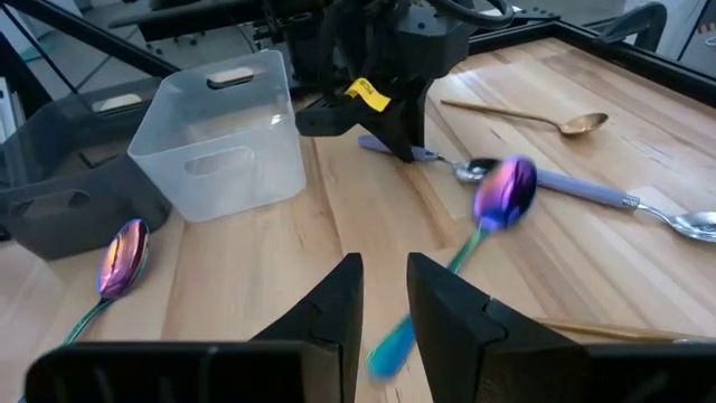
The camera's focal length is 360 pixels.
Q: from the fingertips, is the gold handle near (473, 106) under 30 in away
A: Yep.
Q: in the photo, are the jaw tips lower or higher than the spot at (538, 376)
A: Higher.
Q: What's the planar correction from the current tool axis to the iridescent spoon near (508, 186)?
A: 4.2 in to the right and 1.2 in down.
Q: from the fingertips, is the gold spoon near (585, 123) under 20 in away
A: Yep.
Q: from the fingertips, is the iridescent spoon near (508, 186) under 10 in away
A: Yep.
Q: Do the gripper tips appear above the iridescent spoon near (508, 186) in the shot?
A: Nope.
